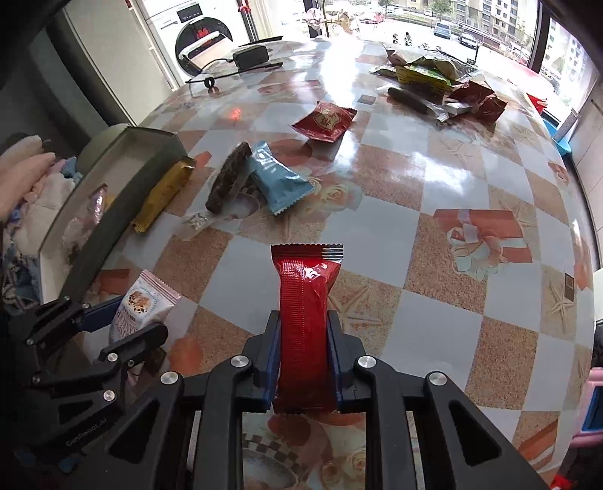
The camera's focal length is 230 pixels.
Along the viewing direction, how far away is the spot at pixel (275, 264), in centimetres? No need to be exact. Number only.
13
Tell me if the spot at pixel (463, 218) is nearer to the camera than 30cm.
Yes.
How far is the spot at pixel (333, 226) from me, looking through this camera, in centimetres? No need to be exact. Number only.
17
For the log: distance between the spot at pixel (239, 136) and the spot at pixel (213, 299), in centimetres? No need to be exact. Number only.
18
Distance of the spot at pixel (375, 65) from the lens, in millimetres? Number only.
281
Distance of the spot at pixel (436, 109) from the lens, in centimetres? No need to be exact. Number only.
19
